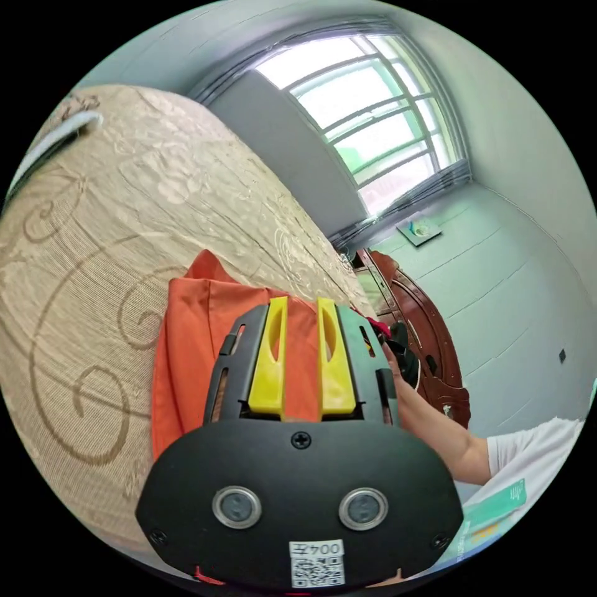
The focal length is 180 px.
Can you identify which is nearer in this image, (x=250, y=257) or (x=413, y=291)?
(x=250, y=257)

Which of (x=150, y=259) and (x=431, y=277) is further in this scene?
(x=431, y=277)

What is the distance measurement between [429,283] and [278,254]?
212.7cm

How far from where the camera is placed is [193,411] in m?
0.14

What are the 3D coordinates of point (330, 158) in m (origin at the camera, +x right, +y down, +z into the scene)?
(0.384, -1.982, 1.886)

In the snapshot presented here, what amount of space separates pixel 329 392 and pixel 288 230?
854 millimetres

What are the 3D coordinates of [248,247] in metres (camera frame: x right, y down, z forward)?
(-0.141, -0.149, 0.434)

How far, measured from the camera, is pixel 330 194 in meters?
2.29

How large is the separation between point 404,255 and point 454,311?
1.10 m

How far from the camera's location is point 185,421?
0.419 feet

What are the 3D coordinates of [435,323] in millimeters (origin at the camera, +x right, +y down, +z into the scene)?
(1429, 203, 1558)

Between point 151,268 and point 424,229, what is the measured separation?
10.133ft

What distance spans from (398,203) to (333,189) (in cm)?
113.7

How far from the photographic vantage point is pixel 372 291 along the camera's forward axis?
2095 millimetres

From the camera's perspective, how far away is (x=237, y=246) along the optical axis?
39.3cm

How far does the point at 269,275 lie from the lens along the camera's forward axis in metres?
0.46

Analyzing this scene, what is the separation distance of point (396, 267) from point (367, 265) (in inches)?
16.20

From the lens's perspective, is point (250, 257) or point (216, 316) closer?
point (216, 316)

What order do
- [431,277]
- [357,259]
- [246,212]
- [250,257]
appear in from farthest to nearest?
[357,259], [431,277], [246,212], [250,257]

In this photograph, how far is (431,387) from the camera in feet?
4.20

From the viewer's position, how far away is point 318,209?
2.45m

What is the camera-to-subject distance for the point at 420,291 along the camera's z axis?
6.023 feet

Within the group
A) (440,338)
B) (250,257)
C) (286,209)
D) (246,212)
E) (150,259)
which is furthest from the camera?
(440,338)
